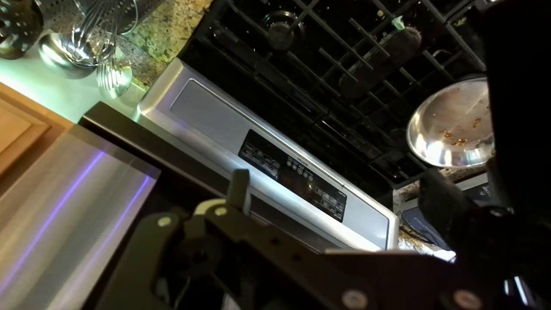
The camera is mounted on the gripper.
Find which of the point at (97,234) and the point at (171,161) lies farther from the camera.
The point at (171,161)
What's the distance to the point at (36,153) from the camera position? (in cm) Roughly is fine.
~29 cm
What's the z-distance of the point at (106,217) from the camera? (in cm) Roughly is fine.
~23 cm
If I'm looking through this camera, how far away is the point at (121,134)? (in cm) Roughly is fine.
~27 cm
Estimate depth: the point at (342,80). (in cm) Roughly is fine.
~77 cm
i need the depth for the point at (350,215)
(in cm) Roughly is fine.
~85 cm
